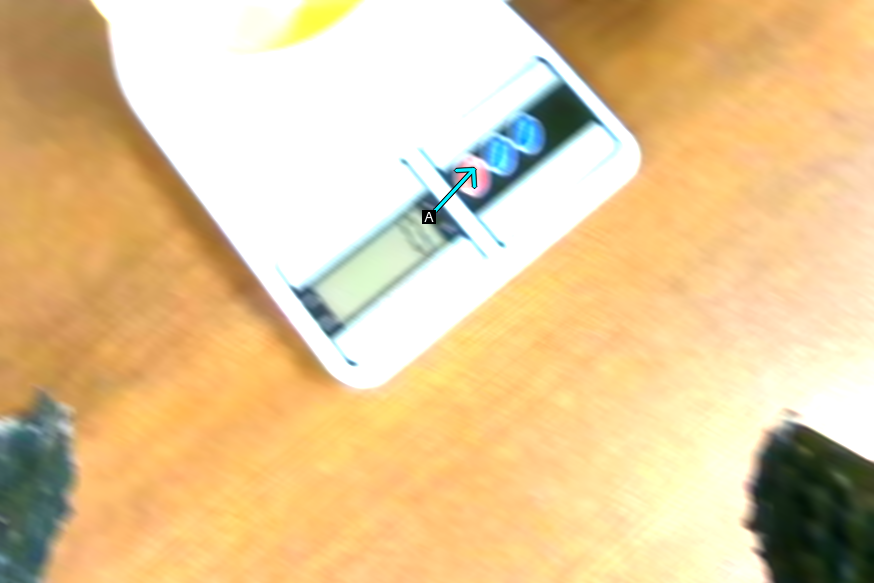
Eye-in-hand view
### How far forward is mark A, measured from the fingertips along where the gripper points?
20.2 centimeters.

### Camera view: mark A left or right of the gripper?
Right.

